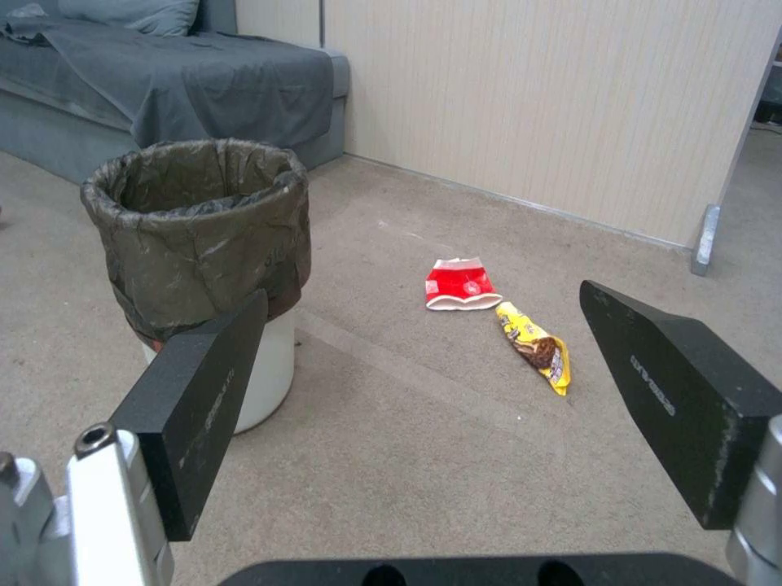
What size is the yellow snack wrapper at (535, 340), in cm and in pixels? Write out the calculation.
True size ≈ 18.3 cm
Endpoints: (501, 303), (569, 378)
Size in pixels = √((569 − 501)² + (378 − 303)²) = 101 px
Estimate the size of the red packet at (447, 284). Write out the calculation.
True size ≈ 15.0 cm
Endpoints: (425, 284), (490, 284)
Size in pixels = 490 − 425 = 65 px
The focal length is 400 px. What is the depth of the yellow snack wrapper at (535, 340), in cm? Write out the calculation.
Distance = focal length × true size ÷ size in pixels = 400 × 18.3 ÷ 101 = 72.5 cm
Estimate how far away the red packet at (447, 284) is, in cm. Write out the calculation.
Distance = focal length × true size ÷ size in pixels = 400 × 15.0 ÷ 65 = 92.3 cm
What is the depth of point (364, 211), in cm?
121.6
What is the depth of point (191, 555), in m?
0.451
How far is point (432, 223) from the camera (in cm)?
118.9
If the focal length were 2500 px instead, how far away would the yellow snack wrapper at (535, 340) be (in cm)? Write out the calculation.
Distance = focal length × true size ÷ size in pixels = 2500 × 18.3 ÷ 101 = 453.0 cm
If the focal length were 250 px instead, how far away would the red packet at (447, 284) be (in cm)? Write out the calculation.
Distance = focal length × true size ÷ size in pixels = 250 × 15.0 ÷ 65 = 57.7 cm
